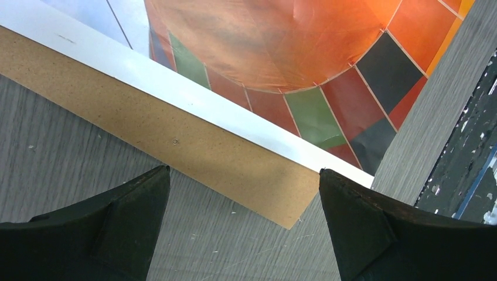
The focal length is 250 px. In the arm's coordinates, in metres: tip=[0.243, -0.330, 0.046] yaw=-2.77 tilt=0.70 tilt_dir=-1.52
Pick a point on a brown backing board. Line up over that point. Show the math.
Brown backing board: at (259, 178)
Spot straight below the gripper: (238, 165)
Gap right in the picture: about 0.015 m
Gap up in the picture: about -0.012 m
Picture right, in the arm's axes = (cos(yaw), sin(yaw)) = (cos(-2.77), sin(-2.77)) = (-0.932, -0.363)
Picture up, in the arm's axes = (-sin(yaw), cos(yaw)) = (0.363, -0.932)
Move = gap right * picture right + gap up * picture up = 0.015 * (-0.932, -0.363) + (-0.012) * (0.363, -0.932) = (-0.018, 0.006) m
New position = tip + move = (0.243, -0.330) + (-0.018, 0.006) = (0.225, -0.324) m
Distance to move = sqrt((-0.018)^2 + 0.006^2) = 0.019 m
Lined up already (within 0.02 m)? 0.019 < 0.02, so yes
